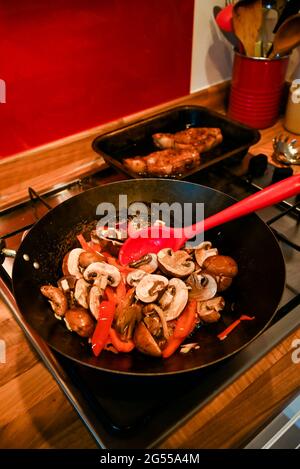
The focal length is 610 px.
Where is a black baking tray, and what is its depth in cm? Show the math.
Location: (172, 124)
Endpoints: (92, 144), (258, 132)
Size in the image = sqrt((258 - 92)^2 + (144 - 132)^2) = 166 px
Real size ≈ 28.4 cm
Depth = focal length * real size / size in the image = 610 * 28.4 / 166 = 104.4 cm
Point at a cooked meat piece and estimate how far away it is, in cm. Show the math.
Location: (164, 162)
Endpoints: (126, 166), (199, 158)
Size in the image = sqrt((199 - 126)^2 + (166 - 158)^2) = 73 px
Real size ≈ 11.7 cm
Depth = focal length * real size / size in the image = 610 * 11.7 / 73 = 97.8 cm
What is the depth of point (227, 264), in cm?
78.2
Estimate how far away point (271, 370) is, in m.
0.75
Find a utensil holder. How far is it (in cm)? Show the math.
Location: (257, 90)
Endpoints: (250, 126), (262, 57)
Size in the image = sqrt((262 - 250)^2 + (126 - 57)^2) = 70 px
Real size ≈ 12.9 cm
Depth = focal length * real size / size in the image = 610 * 12.9 / 70 = 112.4 cm
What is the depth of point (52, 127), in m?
0.99
